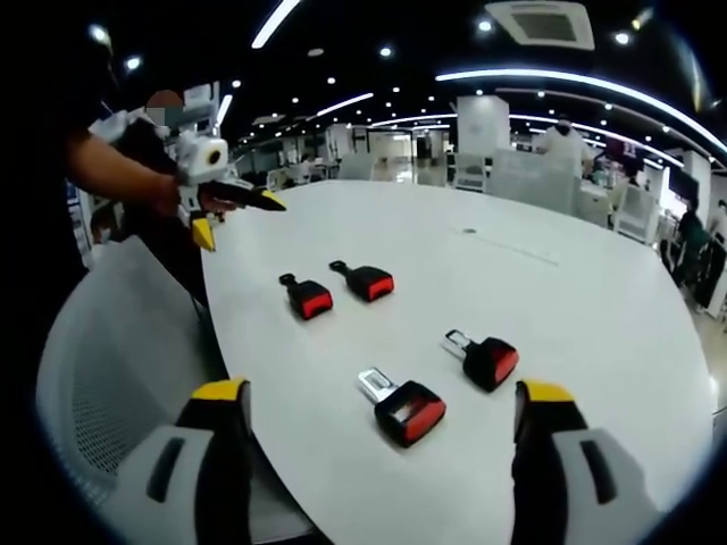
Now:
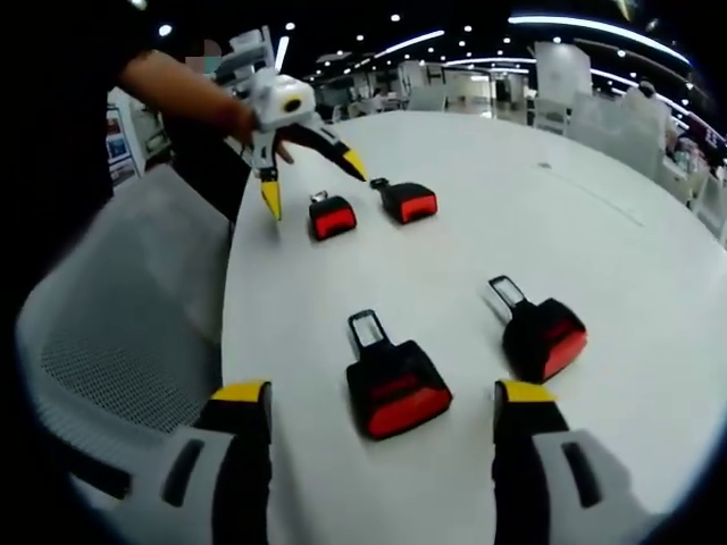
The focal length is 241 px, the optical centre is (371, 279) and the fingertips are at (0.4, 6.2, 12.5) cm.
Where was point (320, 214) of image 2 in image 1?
[305, 298]
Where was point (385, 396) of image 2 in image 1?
[409, 413]
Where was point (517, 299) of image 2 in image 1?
[466, 343]
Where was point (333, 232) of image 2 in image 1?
[315, 312]
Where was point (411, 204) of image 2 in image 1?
[376, 286]
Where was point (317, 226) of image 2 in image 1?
[303, 309]
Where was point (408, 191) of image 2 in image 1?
[369, 274]
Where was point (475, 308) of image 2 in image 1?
[438, 354]
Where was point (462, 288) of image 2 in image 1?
[424, 343]
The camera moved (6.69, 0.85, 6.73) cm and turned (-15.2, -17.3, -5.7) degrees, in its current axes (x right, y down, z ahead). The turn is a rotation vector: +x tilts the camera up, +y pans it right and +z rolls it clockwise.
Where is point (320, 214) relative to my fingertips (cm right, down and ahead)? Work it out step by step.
Match in image 1: (305, 298)
Lens distortion: small
Corrected for the turn = (305, 298) rotated by (15.2, 17.3, 5.7) degrees = (381, 231)
Parallax in x = 381 − 320 = 61 px
Pixels from centre = 381 − 371 = 10 px
Depth = (focal length × move right − pixels from centre × move ahead) / parallax = (241 × 6.69 − 10 × 6.73) / 61 = (1612.29 − 67.3) / 61 = 1544.99 / 61 = 25.3 cm
Right of the camera ≈ -5.5 cm
Down from the camera ≈ -7.1 cm
From the fingertips = (right, down, depth) − fingertips = (-5.5, -7.1, 25.3) − (0.4, 6.2, 12.5) = (-5.9, -13.3, 12.8) cm
Would closing now pinch that exact spot? no
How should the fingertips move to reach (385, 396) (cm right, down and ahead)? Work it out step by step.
Match in image 1: (409, 413)
Lens distortion: significant, but it mostly cancels in the depth
Corrected for the turn = (409, 413) rotated by (15.2, 17.3, 5.7) degrees = (471, 352)
Parallax in x = 471 − 385 = 86 px
Pixels from centre = 471 − 371 = 100 px
Depth = (focal length × move right − pixels from centre × move ahead) / parallax = (241 × 6.69 − 100 × 6.73) / 86 = (1612.29 − 673) / 86 = 939.29 / 86 = 10.9 cm
Right of the camera ≈ 0.7 cm
Down from the camera ≈ 5.8 cm
From the fingertips = (right, down, depth) − fingertips = (0.7, 5.8, 10.9) − (0.4, 6.2, 12.5) = (0.3, -0.4, -1.6) cm
Would closing now pinch that exact spot? yes
